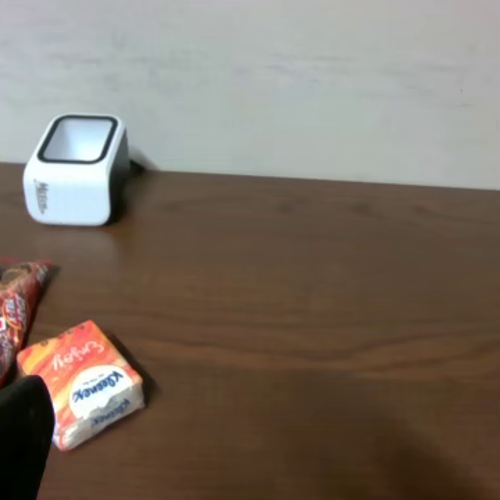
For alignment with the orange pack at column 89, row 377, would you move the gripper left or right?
Relative to my fingers, the orange pack at column 89, row 377 is on my left.
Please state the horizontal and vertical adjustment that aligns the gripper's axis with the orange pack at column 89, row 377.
The alignment correction needed for the orange pack at column 89, row 377 in the gripper's own frame is 10.7 centimeters left and 10.8 centimeters down.
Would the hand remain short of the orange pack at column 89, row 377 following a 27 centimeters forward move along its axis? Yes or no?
no
